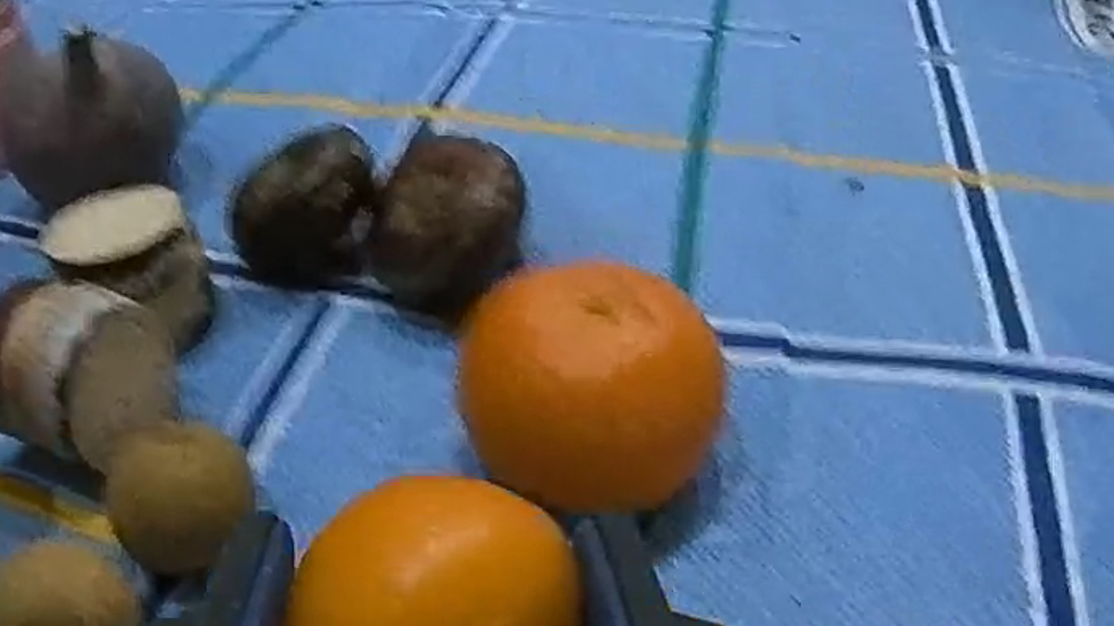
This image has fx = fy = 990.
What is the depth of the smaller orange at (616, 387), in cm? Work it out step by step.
True size ≈ 4.5 cm
Endpoints: (457, 387), (725, 387)
Size in pixels = 725 - 457 = 268 px
Depth = focal length × true size / size in pixels = 990 × 4.5 / 268 = 16.6 cm
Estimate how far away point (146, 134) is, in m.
0.251
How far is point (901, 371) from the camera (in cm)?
18.4
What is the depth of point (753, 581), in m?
0.152
